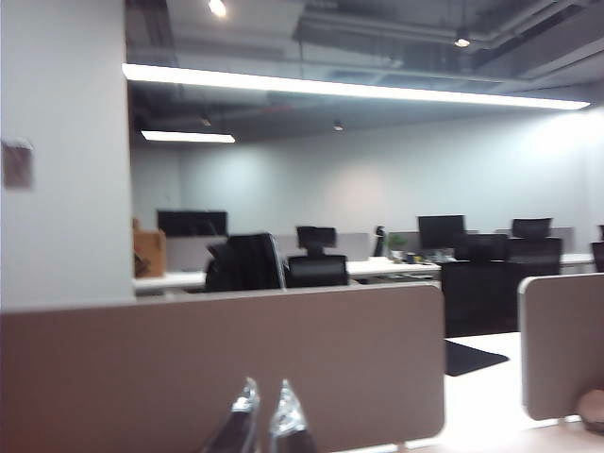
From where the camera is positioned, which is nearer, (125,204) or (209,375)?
(209,375)

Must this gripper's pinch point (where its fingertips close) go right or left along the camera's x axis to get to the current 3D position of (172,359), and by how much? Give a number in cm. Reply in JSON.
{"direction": "left", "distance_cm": 23.5}

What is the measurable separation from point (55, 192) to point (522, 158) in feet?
16.68

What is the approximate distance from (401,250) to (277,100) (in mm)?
3176

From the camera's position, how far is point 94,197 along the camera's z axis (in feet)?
7.43

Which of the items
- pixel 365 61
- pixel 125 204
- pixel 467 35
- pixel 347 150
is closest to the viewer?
pixel 125 204

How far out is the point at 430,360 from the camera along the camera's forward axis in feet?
2.92

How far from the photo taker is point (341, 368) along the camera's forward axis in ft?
2.76

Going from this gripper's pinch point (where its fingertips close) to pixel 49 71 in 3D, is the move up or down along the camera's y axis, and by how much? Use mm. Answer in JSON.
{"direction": "up", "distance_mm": 803}

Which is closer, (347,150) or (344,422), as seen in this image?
(344,422)

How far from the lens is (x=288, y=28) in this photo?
13.534 ft

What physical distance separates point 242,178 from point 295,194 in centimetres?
85.7

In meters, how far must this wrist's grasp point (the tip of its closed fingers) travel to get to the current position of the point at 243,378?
0.75

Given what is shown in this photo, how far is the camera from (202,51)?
14.827 feet

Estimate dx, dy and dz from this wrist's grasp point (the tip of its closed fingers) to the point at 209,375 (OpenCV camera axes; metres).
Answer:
(-0.173, 0.229, 0.682)

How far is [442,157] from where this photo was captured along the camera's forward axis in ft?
18.20

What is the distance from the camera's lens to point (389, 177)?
5674mm

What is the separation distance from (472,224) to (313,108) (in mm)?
2658

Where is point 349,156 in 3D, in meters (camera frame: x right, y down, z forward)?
(0.541, -0.977, 5.845)

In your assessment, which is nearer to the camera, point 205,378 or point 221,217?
point 205,378

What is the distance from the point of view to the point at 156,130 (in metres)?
6.48

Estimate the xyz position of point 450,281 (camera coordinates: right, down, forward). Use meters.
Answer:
(0.763, 0.294, 2.332)

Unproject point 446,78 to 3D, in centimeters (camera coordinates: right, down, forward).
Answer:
(159.6, -173.8, 502.2)

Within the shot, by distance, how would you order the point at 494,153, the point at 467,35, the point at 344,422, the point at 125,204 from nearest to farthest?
1. the point at 344,422
2. the point at 125,204
3. the point at 467,35
4. the point at 494,153

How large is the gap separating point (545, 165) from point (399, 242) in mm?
2542

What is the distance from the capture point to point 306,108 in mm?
6069

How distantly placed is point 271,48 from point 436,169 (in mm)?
2549
